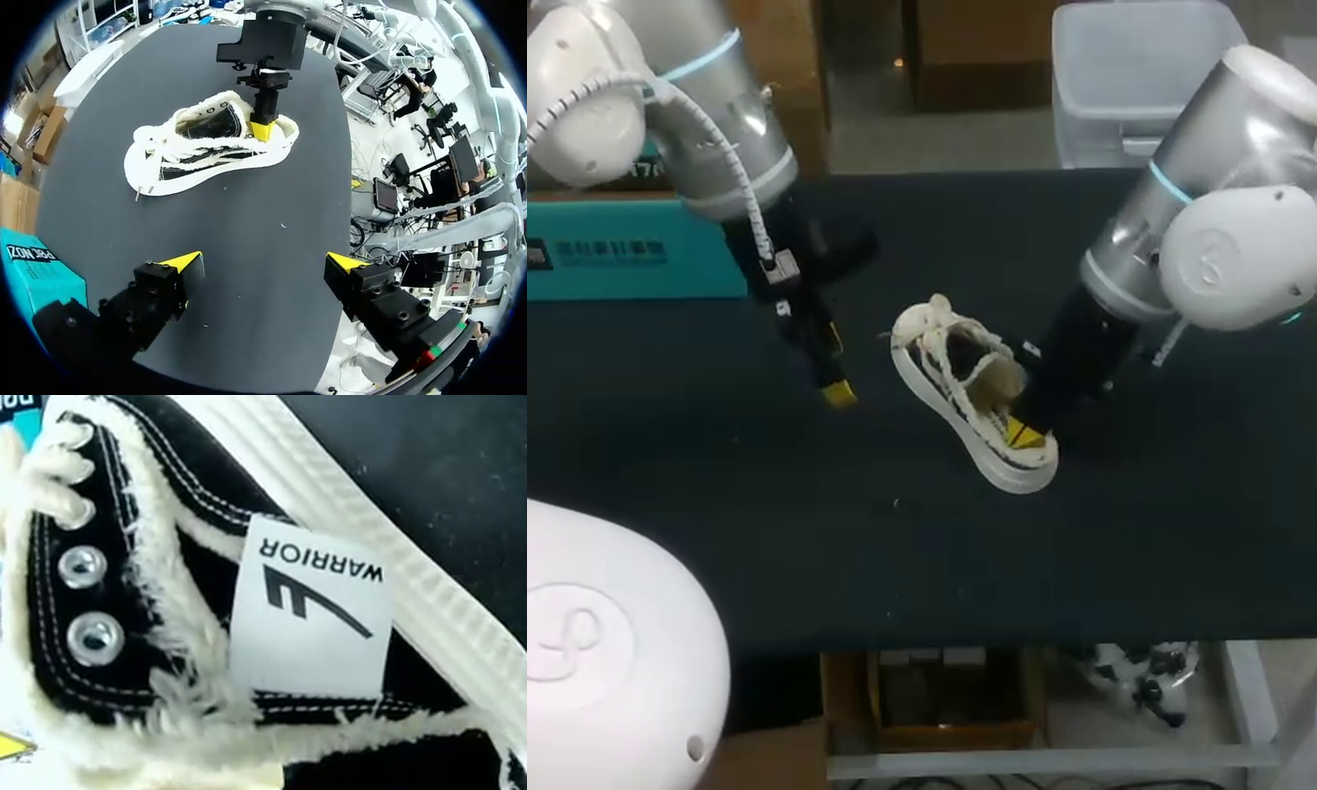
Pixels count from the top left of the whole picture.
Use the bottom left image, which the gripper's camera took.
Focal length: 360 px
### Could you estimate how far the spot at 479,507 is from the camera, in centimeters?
8.0

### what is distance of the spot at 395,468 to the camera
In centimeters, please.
9.2

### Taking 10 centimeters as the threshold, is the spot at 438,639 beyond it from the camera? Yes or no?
No.

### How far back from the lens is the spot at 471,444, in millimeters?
75

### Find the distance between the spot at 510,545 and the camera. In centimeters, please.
7.8

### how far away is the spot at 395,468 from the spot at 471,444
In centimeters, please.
2.4

